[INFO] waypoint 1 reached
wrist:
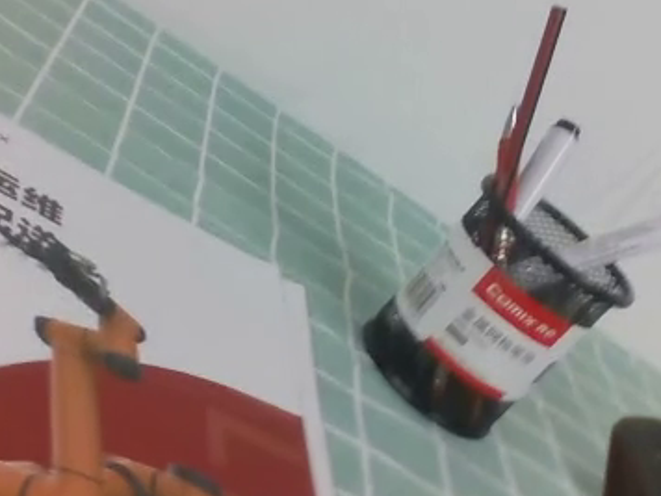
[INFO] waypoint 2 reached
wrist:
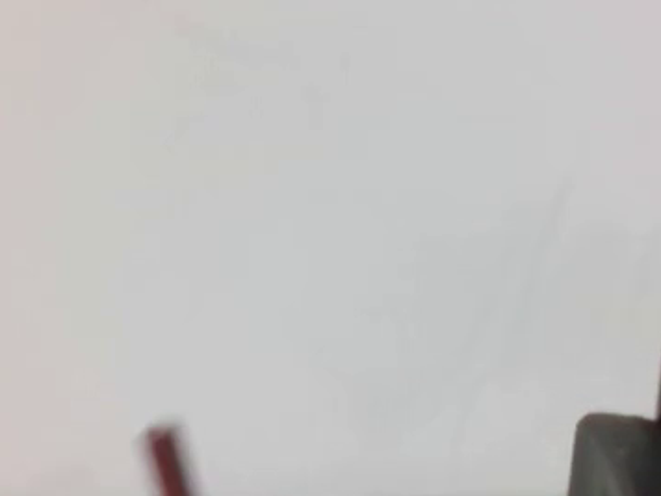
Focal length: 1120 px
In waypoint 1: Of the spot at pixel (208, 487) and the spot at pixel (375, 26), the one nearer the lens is the spot at pixel (208, 487).
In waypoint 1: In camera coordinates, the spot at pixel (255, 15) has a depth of 788 millimeters.
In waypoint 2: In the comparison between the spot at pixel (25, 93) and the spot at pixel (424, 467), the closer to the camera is the spot at pixel (25, 93).
